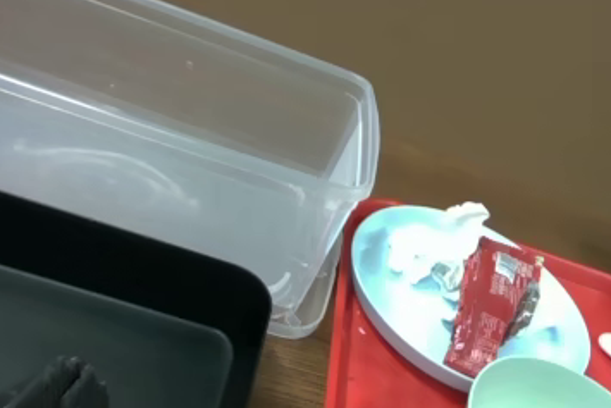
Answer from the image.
What does the red sauce packet measure across?
[A] 0.037 m
[B] 0.022 m
[C] 0.013 m
Answer: A
What is the depth value of the red sauce packet?
[A] 0.789 m
[B] 0.401 m
[C] 0.104 m
[D] 0.204 m
Answer: B
What distance is there between the red sauce packet at 503,265 and the light blue round plate at 408,309?
[A] 0.076 m
[B] 0.159 m
Answer: A
